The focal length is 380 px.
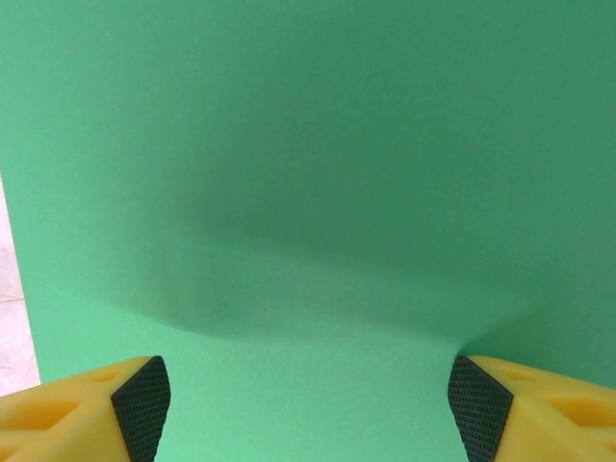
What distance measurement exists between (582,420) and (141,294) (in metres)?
0.10

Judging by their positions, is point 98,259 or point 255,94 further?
point 98,259

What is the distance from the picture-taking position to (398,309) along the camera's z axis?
0.289 feet

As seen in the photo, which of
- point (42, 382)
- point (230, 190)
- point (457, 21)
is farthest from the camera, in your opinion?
point (42, 382)

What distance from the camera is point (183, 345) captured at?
4.22 inches

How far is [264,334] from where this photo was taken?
99 mm

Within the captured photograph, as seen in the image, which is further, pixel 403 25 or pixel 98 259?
pixel 98 259

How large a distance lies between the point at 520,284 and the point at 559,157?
27 millimetres

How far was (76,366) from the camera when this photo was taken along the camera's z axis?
0.398 ft

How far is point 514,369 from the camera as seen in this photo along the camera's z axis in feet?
0.26

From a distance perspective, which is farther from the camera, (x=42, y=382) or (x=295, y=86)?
(x=42, y=382)

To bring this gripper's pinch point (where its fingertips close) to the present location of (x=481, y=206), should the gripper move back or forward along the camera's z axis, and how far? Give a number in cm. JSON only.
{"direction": "back", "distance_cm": 1.8}

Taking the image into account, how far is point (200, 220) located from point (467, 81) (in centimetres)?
6.4

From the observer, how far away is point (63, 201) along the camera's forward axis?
0.321 feet

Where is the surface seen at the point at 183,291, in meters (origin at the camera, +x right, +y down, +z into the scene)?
(-0.032, 0.016, 0.100)

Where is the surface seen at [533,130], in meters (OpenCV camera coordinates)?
(0.042, -0.019, 0.068)

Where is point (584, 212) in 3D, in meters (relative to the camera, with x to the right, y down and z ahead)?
(0.054, -0.004, 0.072)

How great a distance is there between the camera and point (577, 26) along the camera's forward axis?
6.1 centimetres

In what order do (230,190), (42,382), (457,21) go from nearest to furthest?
1. (457,21)
2. (230,190)
3. (42,382)

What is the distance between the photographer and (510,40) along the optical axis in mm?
64

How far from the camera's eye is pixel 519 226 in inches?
2.96

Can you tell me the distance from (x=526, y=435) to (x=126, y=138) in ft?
0.33

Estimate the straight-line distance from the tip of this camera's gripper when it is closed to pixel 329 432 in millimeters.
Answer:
27

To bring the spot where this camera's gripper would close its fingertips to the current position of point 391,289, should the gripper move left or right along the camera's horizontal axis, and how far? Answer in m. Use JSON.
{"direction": "right", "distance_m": 0.019}

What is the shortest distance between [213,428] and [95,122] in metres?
0.09

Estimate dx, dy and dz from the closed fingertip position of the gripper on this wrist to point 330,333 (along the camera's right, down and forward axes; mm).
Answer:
(5, -10, 2)

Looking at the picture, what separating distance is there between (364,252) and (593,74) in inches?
2.04
